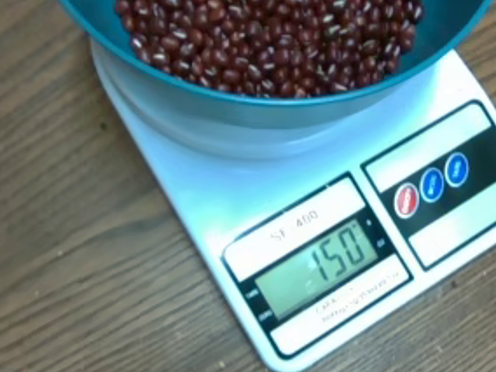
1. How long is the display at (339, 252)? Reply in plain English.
I'd say 0.052 m.
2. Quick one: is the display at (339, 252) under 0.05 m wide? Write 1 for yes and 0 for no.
1
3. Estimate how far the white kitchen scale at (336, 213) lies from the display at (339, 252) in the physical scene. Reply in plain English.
About 0.017 m apart.
